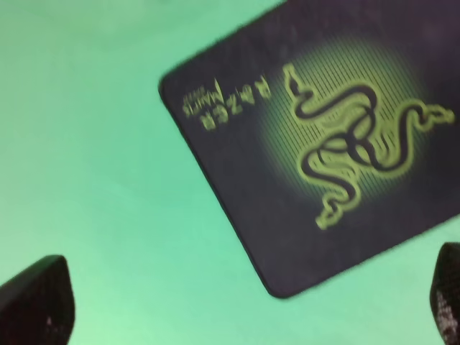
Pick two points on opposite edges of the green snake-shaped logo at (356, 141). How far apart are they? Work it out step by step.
True size: about 12.6 cm
Edge pixels: (337, 221), (370, 85)
Apparent size = sqrt((370 - 337)^2 + (221 - 85)^2) = 140 px
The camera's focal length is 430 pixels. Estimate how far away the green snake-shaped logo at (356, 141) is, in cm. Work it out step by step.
Depth = focal length * true size / apparent size = 430 * 12.6 / 140 = 38.7 cm
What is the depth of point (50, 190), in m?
0.437
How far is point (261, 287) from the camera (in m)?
0.416
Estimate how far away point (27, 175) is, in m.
0.440
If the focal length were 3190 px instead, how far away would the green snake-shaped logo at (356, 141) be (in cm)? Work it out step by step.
Depth = focal length * true size / apparent size = 3190 * 12.6 / 140 = 287.1 cm
